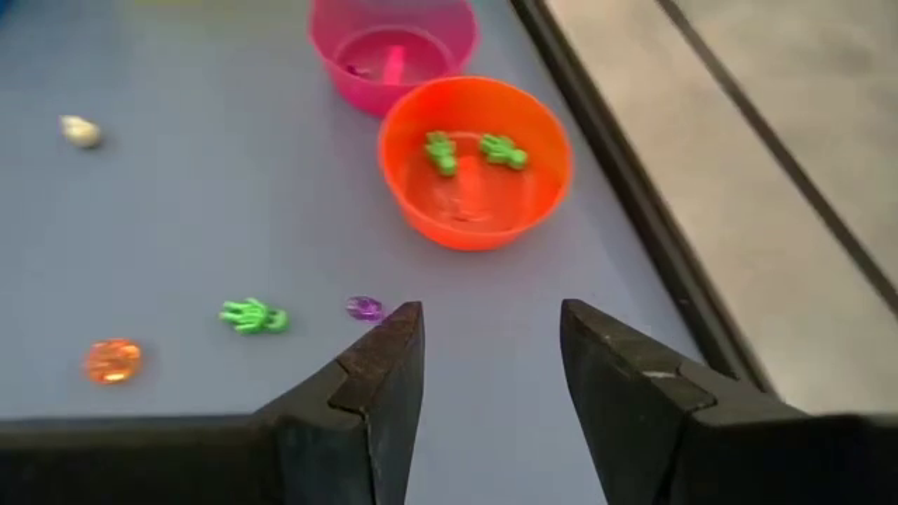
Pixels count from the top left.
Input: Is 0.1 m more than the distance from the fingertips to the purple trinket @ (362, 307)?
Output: No
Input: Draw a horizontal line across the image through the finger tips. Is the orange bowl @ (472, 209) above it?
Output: Yes.
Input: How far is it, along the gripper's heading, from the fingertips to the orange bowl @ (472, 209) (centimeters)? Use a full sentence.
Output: Measured along the approach axis, the fingertips are short of the orange bowl @ (472, 209) by 20.3 cm.
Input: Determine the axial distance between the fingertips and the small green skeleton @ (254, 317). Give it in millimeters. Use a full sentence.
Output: Counting only the direction the gripper points, the small green skeleton @ (254, 317) is ahead of the jaw tips by 131 mm.
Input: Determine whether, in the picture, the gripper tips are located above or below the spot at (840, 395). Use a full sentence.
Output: In the picture, the gripper tips are above the spot at (840, 395).
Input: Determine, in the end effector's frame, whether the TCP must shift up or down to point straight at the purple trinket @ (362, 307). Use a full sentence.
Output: In the end effector's frame, the vertical direction toward the purple trinket @ (362, 307) is down.
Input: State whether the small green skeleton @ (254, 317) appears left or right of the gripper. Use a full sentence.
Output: Relative to the gripper, the small green skeleton @ (254, 317) is on the left.
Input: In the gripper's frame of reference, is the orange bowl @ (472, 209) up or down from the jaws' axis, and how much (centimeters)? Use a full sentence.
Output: The up/down offset of the orange bowl @ (472, 209) from the tool axis, in the gripper's frame, is 2.8 cm down.
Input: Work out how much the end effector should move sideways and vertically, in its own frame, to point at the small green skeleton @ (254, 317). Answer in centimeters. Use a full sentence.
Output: To line the gripper up with the small green skeleton @ (254, 317) in its own frame, it should move 12.0 cm left and 7.1 cm down.
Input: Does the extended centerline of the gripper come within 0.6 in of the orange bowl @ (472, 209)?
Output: No
